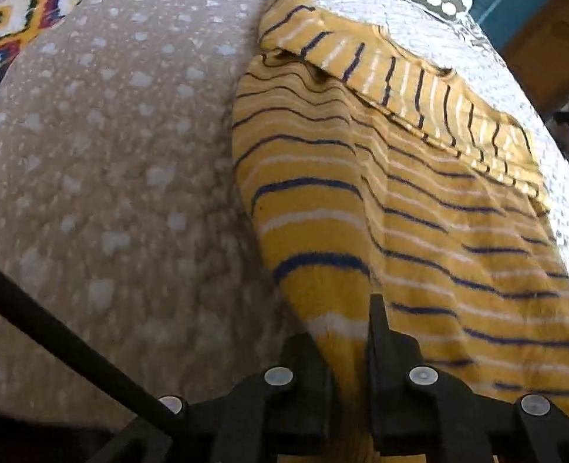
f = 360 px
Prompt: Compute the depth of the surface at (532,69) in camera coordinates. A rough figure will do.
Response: About 236 centimetres from the camera.

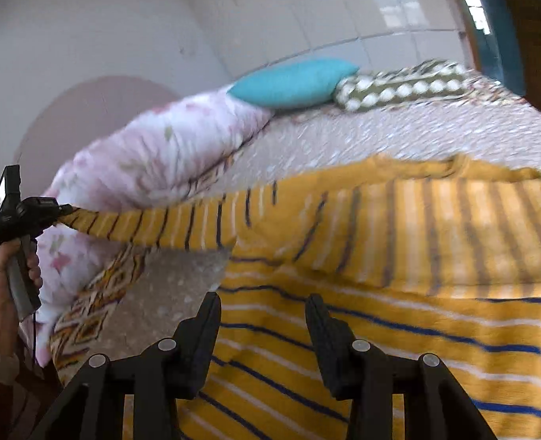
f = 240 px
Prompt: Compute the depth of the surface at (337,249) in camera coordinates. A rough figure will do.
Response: About 23 centimetres from the camera.

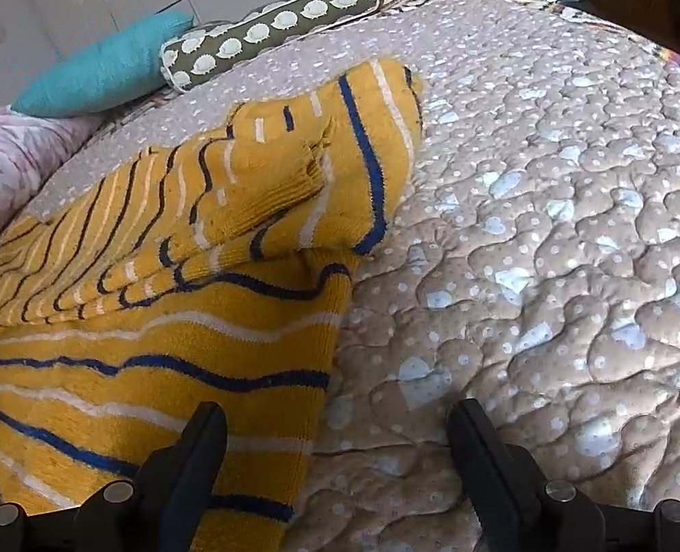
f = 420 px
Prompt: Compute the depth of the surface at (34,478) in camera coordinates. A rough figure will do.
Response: About 13 centimetres from the camera.

